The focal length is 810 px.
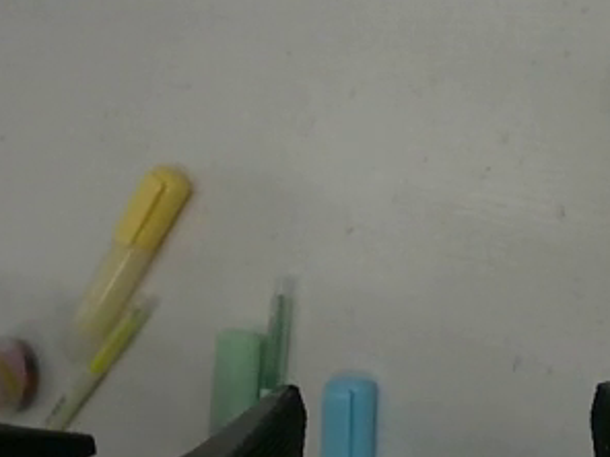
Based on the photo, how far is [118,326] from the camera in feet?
1.48

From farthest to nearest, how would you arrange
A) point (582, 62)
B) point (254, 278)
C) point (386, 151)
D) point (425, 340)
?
point (254, 278), point (386, 151), point (425, 340), point (582, 62)

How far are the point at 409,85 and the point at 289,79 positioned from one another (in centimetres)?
6.7

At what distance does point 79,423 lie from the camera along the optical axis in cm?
46.5

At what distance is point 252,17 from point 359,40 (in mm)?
67

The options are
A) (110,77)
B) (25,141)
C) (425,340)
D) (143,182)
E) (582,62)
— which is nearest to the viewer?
(582,62)

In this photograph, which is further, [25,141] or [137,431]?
[25,141]

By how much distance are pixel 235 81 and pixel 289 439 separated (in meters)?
0.31

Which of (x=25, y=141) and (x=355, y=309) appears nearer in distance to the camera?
(x=355, y=309)

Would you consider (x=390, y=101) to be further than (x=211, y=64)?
No

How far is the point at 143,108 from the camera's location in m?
0.46

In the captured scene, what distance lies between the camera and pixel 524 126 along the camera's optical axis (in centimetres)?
33.3

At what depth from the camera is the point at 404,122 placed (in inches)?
14.47

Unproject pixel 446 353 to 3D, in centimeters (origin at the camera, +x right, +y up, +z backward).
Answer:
(6.0, -5.3, -34.2)

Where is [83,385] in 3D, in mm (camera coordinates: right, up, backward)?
(-117, -85, -458)

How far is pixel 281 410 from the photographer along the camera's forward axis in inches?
5.16

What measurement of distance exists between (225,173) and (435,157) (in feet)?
0.39

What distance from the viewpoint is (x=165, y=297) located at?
43.8 cm

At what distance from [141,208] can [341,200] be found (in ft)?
0.36

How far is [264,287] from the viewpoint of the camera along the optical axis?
402 millimetres

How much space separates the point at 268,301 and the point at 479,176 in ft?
0.40

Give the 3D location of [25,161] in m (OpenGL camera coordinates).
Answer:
(-0.160, 0.038, -0.514)

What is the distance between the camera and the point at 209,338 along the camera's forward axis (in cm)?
41.9
